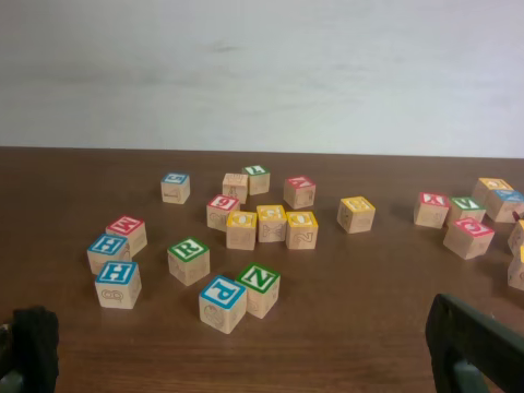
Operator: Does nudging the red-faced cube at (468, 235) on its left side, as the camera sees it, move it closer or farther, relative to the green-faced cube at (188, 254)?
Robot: farther
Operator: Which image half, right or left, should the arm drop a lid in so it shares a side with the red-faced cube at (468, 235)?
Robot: right
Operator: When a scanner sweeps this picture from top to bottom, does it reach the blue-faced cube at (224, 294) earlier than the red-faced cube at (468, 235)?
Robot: no
